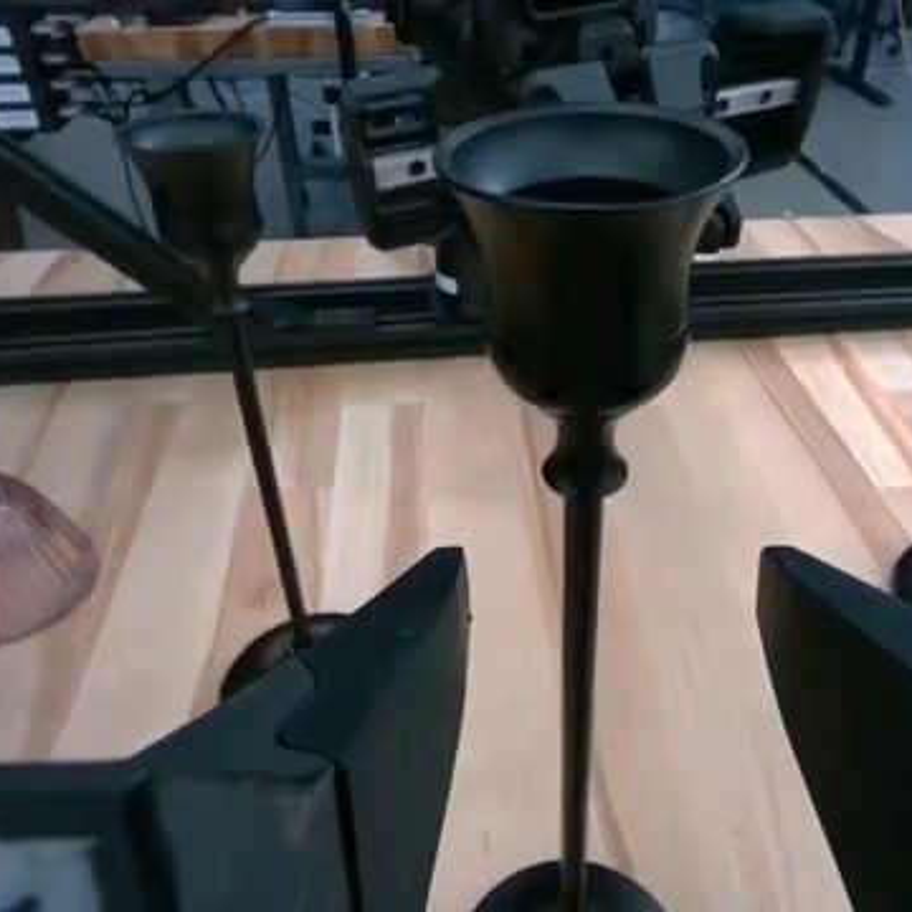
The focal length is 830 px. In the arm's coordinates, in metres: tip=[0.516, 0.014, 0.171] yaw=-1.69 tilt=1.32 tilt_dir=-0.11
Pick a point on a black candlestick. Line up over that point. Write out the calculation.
Black candlestick: at (589, 211)
Where the gripper would land: (633, 594)
Offset right in the picture ≈ -0.005 m
Offset up in the picture ≈ 0.000 m
Picture right, in the arm's axes = (cos(yaw), sin(yaw)) = (cos(-1.69), sin(-1.69)) = (-0.119, -0.993)
Picture up, in the arm's axes = (-sin(yaw), cos(yaw)) = (0.993, -0.119)
Move = offset right × picture right + offset up × picture up = -0.005 × (-0.119, -0.993) + 0.000 × (0.993, -0.119) = (0.001, 0.005) m
Target = tip + move = (0.516, 0.014) + (0.001, 0.005) = (0.517, 0.019) m
Distance to move = √(0.001² + 0.005²) = 0.005 m
Lined up before the move (within 0.02 m)? 0.005 < 0.02, so yes
